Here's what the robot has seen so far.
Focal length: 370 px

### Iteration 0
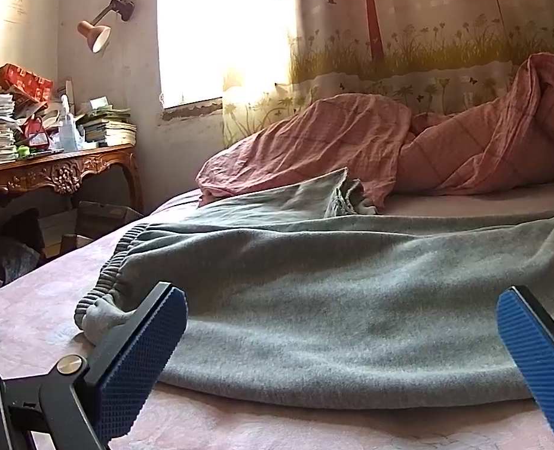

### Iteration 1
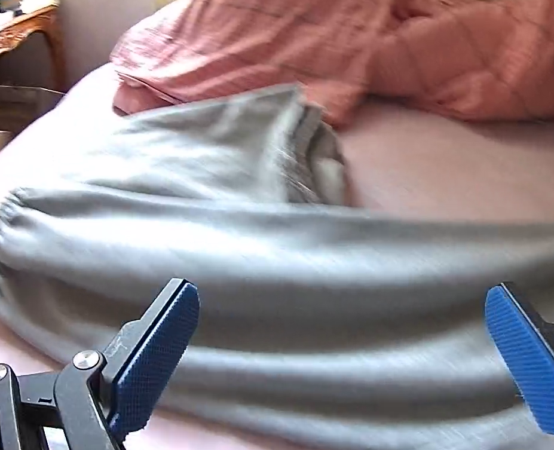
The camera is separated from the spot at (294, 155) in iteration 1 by 327 millimetres.
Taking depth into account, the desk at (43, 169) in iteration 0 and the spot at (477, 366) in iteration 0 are 1227 millimetres apart.
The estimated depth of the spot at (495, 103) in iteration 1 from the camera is 462 millimetres.
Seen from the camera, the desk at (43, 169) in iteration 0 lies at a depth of 1007 millimetres.
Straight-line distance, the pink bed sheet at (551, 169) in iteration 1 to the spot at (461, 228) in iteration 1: 270 millimetres.
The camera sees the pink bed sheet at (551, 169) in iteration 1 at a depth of 400 millimetres.
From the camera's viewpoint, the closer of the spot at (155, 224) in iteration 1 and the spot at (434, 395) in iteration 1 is the spot at (434, 395) in iteration 1.
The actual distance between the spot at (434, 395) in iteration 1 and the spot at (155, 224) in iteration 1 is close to 238 millimetres.
